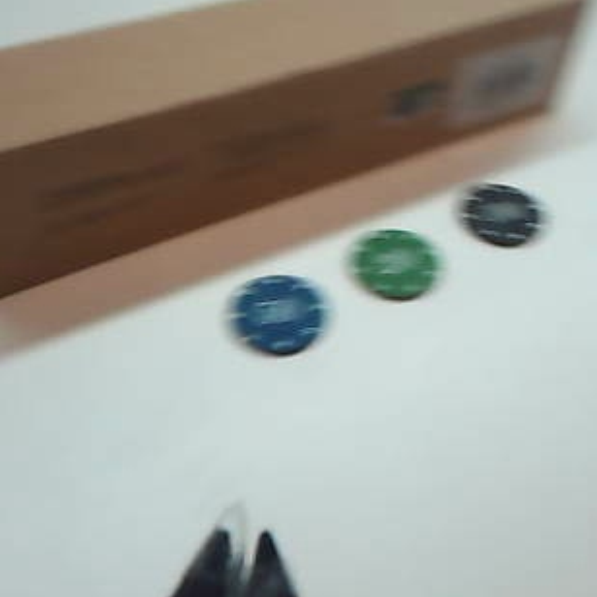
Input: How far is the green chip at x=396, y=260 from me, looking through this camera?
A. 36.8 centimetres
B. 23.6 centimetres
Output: A
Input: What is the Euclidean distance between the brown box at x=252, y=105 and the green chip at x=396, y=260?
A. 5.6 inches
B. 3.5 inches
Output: B
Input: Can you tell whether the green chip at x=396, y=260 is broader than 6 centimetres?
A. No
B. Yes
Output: A
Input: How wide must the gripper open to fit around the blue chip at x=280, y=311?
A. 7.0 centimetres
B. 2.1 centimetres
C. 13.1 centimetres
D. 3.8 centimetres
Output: D
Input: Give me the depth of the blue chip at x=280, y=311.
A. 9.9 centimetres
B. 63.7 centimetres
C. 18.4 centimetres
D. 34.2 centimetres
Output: D
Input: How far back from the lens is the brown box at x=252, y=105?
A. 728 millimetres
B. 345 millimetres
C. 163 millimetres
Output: B
